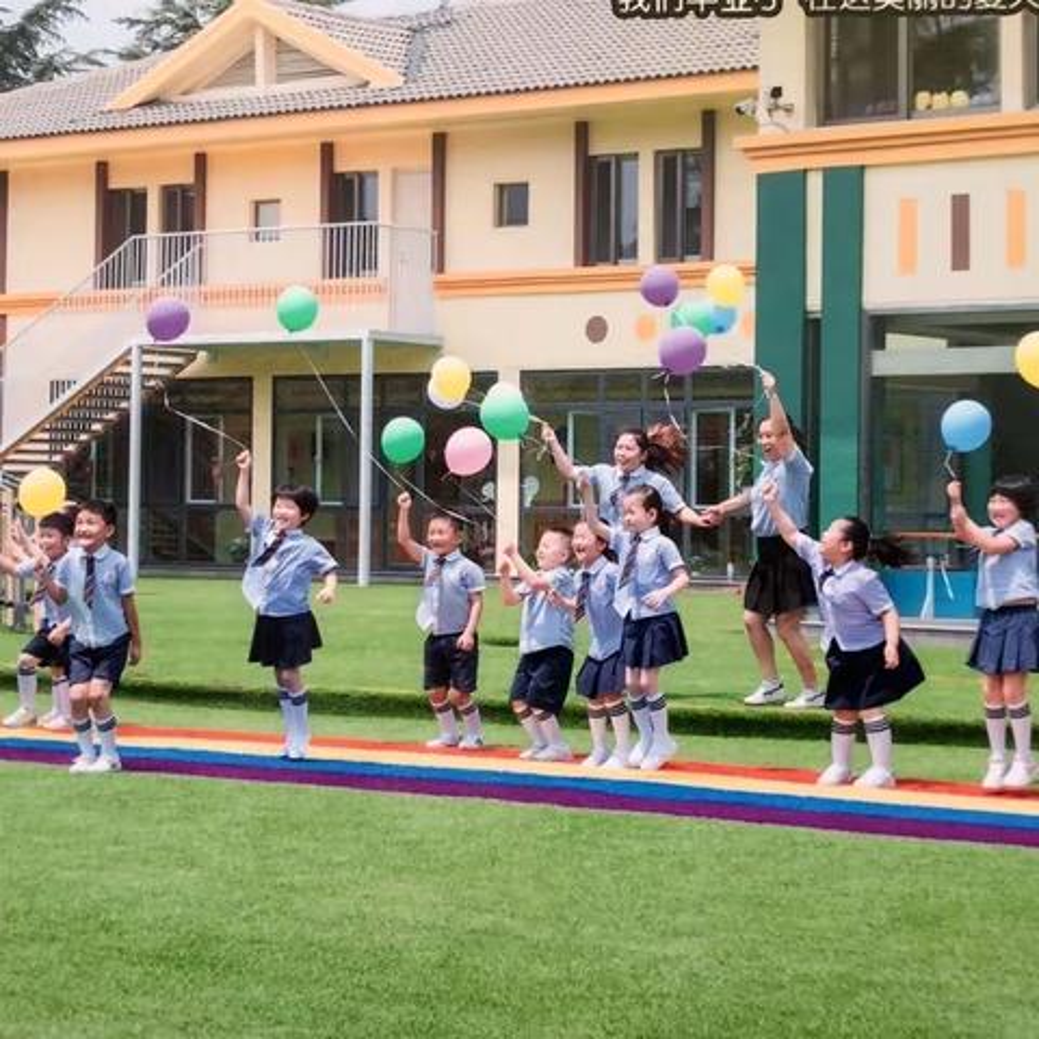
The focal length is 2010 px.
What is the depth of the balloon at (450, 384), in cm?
1250.0
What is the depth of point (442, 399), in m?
12.656
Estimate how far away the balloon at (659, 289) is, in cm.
1414.8
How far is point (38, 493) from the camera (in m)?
11.562
